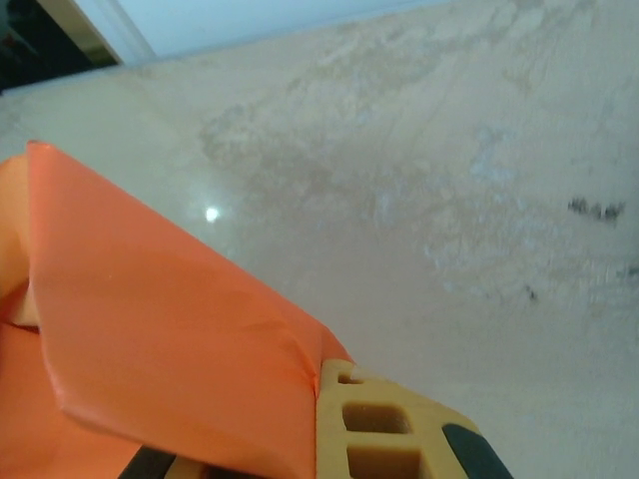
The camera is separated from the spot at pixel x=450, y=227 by 0.278 m.
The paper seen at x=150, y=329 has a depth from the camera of 0.068 m.
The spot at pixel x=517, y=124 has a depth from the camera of 0.306 m.
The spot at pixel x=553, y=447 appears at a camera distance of 0.200 m.
